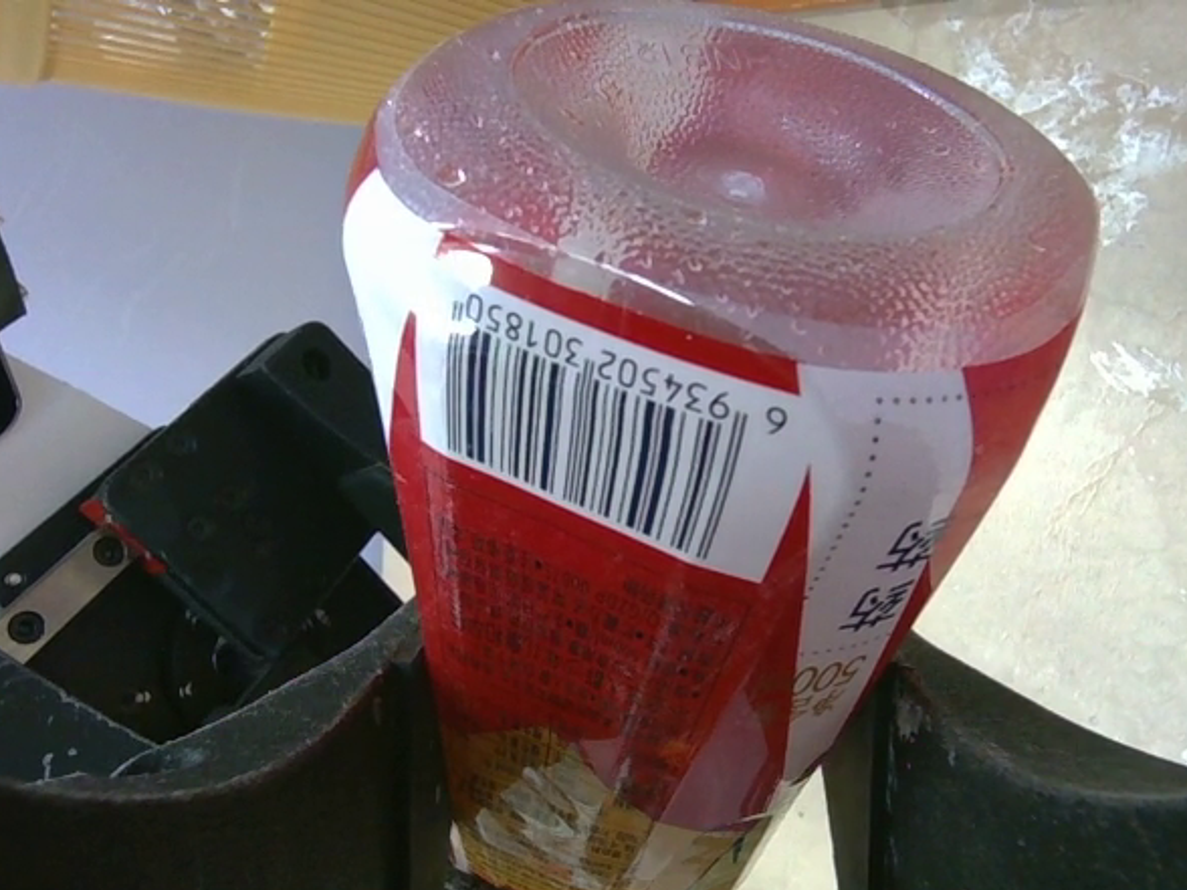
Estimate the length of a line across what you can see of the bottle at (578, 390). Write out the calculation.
Actual size ≈ 5.9 cm
Endpoints: (346, 246), (921, 602)
Size in the image = √((921 - 346)² + (602 - 246)²) = 676 px
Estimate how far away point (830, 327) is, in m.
0.063
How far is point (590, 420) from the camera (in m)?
0.068
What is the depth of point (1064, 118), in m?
0.320
